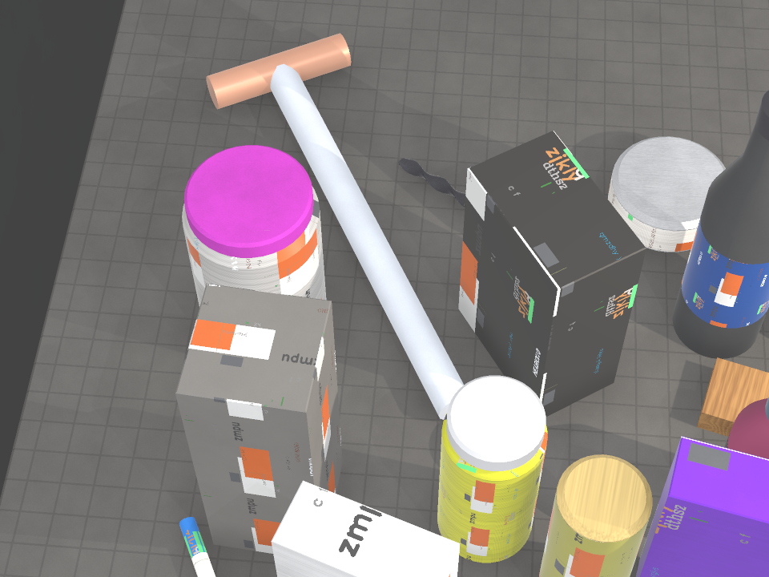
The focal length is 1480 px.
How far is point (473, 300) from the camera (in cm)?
100.7
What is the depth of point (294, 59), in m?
1.14
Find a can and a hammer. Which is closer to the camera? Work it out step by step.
Can: at (597, 519), depth ≈ 80.9 cm
Hammer: at (344, 196), depth ≈ 106.8 cm
Compare the depths: 80.9 < 106.8
Closer to the camera: can
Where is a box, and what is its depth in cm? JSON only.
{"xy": [547, 271], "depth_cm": 86.7}
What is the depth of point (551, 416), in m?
1.00
